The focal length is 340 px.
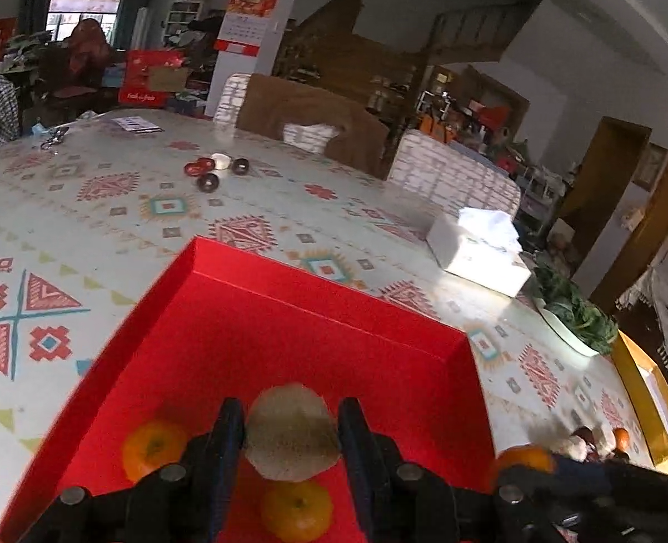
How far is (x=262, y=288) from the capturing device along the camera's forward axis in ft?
0.838

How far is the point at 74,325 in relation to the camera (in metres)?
0.174

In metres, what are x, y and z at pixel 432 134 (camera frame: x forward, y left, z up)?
(2.409, -0.766, 1.062)

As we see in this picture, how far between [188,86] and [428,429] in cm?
278.0

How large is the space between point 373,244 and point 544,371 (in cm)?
26.6

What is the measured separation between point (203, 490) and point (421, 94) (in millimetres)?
3117

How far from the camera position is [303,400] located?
0.110m

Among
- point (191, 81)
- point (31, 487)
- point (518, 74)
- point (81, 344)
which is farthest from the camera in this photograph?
point (518, 74)

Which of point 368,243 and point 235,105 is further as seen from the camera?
point 235,105

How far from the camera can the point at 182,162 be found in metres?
0.448

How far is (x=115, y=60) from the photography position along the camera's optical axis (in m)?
2.413

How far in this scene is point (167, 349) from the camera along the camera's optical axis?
0.187m

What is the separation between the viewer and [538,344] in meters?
0.390

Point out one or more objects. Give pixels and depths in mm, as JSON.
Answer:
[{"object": "patterned tablecloth", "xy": [83, 233], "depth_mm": 251}, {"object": "red tray", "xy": [327, 327], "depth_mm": 257}, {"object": "white tissue box", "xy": [477, 252], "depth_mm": 417}]

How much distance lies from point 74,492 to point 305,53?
410.1 centimetres

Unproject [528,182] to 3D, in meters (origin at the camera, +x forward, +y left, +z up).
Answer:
(3.426, -2.271, 1.090)

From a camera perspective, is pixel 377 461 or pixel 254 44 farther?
pixel 254 44

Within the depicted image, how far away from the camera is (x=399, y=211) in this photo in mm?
571
